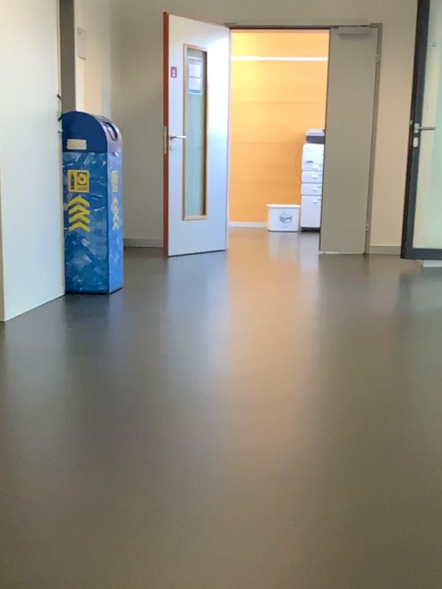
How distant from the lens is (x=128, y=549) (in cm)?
190

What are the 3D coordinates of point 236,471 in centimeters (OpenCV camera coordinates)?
(4, 47, 241)

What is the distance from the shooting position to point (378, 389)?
3.29 metres

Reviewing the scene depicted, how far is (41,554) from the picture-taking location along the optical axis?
6.12 feet

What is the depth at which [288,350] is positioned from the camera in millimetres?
3914

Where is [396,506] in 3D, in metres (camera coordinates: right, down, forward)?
(0.42, 0.51, 2.18)

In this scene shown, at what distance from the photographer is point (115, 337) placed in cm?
423

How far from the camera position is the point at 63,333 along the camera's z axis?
4.35 meters

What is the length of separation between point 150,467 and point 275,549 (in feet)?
1.98

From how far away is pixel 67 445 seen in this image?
2.61 meters

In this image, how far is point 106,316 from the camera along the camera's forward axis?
482 cm

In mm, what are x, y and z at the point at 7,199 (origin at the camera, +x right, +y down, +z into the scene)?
(-1071, -473, 4663)

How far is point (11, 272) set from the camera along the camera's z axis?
15.7 feet
